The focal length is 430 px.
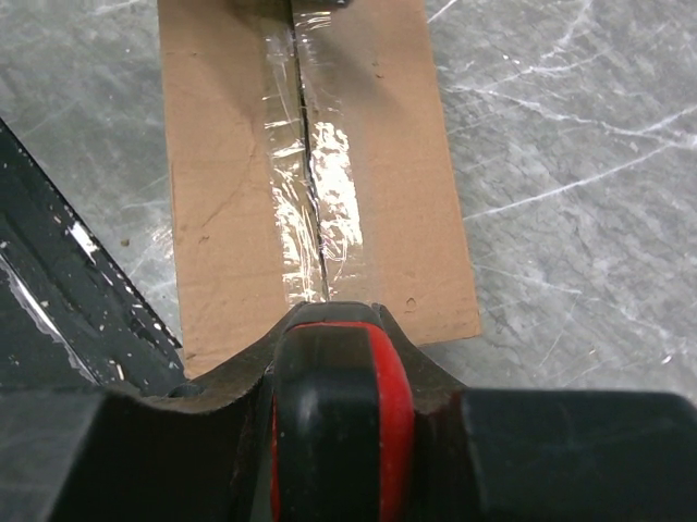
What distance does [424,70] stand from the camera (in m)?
0.253

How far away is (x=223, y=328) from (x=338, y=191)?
9.7 cm

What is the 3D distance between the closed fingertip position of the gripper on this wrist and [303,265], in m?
0.090

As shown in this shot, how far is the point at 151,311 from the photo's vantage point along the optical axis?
0.334 m

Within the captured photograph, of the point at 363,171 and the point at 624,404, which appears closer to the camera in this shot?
the point at 624,404

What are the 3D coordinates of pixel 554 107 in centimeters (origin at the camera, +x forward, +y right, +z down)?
(36.1, 16.8, -12.9)

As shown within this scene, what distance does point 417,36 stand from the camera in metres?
0.256

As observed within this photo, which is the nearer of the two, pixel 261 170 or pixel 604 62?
pixel 261 170

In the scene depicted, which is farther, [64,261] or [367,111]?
[64,261]

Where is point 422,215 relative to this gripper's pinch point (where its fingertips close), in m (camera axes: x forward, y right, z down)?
(0.091, 0.042, -0.042)

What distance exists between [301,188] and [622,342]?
27.8cm

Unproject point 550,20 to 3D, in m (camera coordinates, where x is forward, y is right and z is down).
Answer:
(0.373, 0.171, -0.210)

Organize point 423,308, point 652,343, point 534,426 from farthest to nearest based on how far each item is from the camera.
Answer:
1. point 652,343
2. point 423,308
3. point 534,426

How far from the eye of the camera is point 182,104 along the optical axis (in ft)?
0.819

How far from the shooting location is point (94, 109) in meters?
0.358

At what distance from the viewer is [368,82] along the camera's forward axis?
0.252m

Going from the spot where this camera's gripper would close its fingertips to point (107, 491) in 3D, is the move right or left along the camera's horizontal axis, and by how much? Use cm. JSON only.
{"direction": "left", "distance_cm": 1.6}

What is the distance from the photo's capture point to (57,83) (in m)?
0.361

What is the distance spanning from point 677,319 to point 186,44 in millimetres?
407

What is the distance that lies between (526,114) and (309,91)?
0.204 meters

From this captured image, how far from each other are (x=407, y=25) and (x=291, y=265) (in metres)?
0.161

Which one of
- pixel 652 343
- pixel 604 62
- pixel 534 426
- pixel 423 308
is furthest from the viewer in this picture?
pixel 604 62

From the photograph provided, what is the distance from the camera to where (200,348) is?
225mm

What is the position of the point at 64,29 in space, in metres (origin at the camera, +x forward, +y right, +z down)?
(0.368, -0.253, -0.199)

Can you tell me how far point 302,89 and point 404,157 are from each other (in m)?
0.073

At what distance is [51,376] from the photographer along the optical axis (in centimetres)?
32.2

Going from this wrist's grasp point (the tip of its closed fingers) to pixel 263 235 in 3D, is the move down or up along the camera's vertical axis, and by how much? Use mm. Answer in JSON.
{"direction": "up", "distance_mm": 31}
